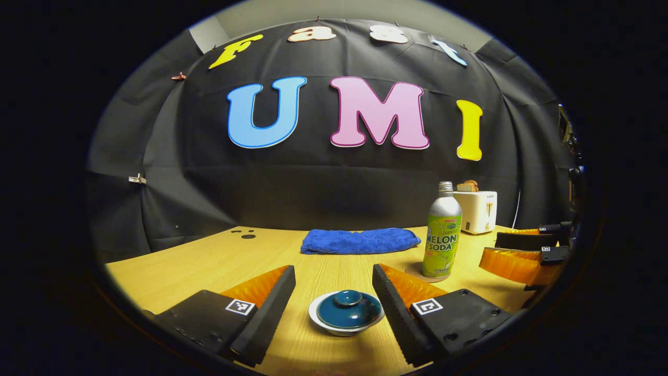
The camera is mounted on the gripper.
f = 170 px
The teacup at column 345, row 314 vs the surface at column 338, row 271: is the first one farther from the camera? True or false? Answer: false
